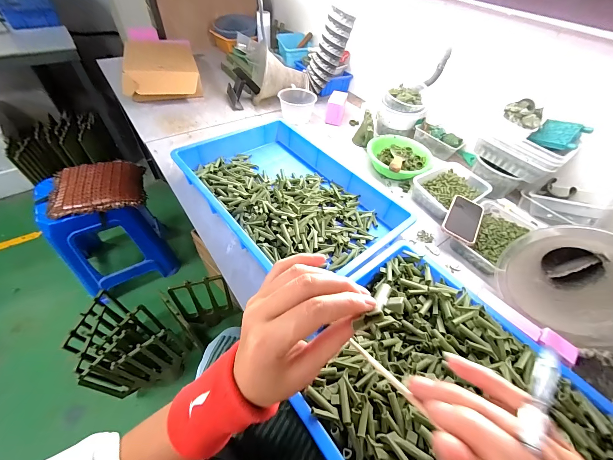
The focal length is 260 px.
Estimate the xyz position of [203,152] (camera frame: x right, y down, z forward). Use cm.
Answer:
(-29.4, -22.1, 74.3)

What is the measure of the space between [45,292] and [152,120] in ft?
3.543

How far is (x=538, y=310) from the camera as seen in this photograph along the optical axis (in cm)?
56.4

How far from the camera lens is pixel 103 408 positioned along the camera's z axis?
3.004ft

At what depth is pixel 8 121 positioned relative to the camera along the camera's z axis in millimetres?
1529

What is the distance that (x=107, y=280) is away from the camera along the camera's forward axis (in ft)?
3.685

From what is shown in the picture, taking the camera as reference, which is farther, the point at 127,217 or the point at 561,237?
the point at 127,217

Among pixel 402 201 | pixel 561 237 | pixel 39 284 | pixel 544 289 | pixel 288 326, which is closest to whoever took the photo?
pixel 288 326

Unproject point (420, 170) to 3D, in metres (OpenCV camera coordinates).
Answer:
(0.340, -0.177, 0.774)

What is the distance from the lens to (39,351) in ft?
4.019

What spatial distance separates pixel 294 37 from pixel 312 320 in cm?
155.2

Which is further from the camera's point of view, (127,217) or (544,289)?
(127,217)

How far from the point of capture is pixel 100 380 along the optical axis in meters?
0.893

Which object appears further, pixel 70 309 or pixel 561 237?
pixel 70 309

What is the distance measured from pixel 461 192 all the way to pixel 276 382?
0.763 m

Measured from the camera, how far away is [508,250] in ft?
1.780

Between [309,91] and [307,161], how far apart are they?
394 millimetres

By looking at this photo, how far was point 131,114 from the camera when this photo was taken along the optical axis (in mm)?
921

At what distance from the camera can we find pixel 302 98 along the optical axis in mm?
1068

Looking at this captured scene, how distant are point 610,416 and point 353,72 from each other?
1284 millimetres

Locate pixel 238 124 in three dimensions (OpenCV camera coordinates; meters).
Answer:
(-0.256, -0.395, 0.972)

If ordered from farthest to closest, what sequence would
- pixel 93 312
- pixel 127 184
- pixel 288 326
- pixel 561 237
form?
1. pixel 127 184
2. pixel 93 312
3. pixel 561 237
4. pixel 288 326

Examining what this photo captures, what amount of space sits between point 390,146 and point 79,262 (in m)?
1.244
